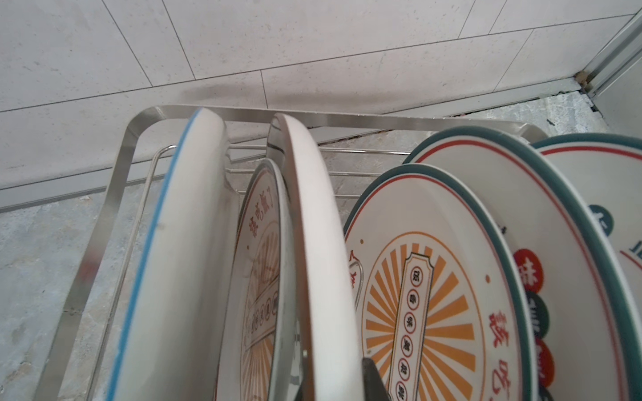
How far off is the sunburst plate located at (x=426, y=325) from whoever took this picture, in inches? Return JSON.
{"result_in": 6}
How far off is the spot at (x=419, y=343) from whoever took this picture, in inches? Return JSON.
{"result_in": 6}
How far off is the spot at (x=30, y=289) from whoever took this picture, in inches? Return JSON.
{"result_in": 11}
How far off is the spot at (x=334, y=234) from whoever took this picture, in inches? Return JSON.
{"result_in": 3}
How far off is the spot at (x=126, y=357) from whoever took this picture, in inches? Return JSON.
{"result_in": 3}
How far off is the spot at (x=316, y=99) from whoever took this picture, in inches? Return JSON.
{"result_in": 14}
